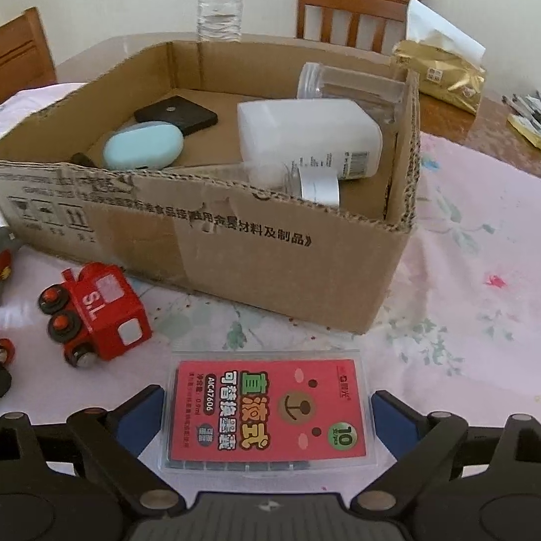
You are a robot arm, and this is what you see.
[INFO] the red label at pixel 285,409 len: 69 mm.
